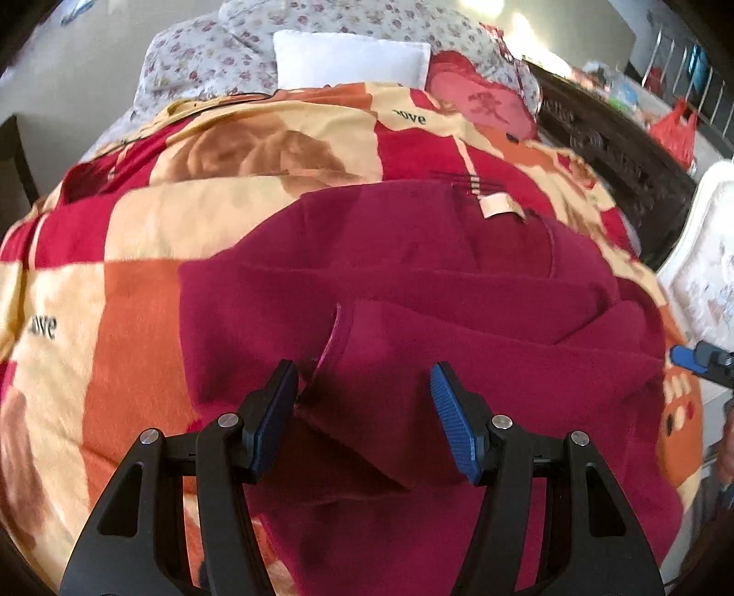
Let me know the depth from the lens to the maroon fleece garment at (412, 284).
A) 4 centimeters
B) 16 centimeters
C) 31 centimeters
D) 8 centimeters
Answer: B
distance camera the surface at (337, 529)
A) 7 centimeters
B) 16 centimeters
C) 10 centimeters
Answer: C
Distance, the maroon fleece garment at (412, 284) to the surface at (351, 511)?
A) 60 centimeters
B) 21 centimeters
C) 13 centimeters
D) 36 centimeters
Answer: C
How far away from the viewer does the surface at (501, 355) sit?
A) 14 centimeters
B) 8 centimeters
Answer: A
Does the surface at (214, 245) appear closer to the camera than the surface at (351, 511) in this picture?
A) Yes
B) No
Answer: B
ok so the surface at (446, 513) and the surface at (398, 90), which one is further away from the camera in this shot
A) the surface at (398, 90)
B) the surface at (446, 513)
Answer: A
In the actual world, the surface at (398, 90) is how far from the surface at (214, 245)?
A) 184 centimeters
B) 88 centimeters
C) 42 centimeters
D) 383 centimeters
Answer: C
